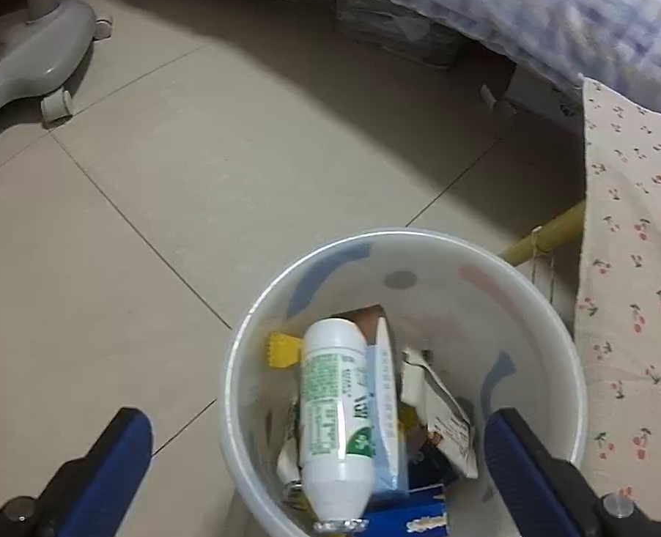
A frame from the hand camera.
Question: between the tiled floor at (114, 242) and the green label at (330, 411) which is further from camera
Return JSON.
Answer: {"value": "tiled floor"}

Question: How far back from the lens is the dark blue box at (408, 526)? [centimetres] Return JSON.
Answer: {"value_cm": 22.9}

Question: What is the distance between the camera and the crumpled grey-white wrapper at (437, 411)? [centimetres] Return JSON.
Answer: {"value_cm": 27.7}

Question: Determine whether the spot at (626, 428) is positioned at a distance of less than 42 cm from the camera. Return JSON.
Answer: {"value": true}

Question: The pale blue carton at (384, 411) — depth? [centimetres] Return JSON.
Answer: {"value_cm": 24.9}

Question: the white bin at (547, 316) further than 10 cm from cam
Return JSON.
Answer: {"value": true}

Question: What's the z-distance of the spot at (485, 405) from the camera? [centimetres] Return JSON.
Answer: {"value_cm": 30.4}

